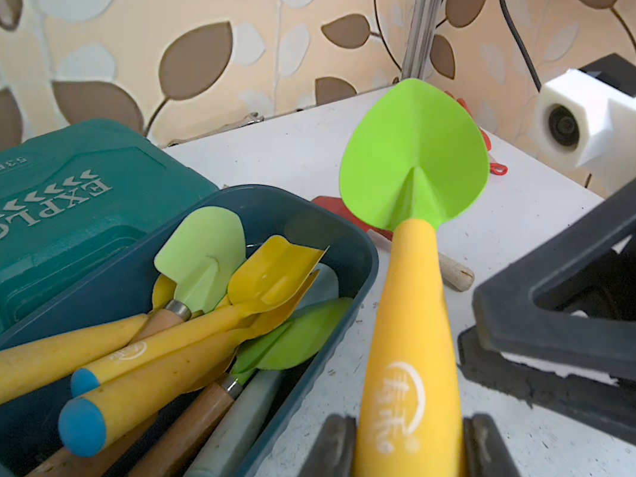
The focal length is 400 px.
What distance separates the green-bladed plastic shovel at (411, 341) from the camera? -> around 3.6 inches
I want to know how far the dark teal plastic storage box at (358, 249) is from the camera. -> around 14.1 inches
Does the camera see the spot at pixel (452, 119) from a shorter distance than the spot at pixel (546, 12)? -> yes
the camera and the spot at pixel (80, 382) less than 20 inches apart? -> yes
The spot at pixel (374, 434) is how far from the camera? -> around 3.0 inches
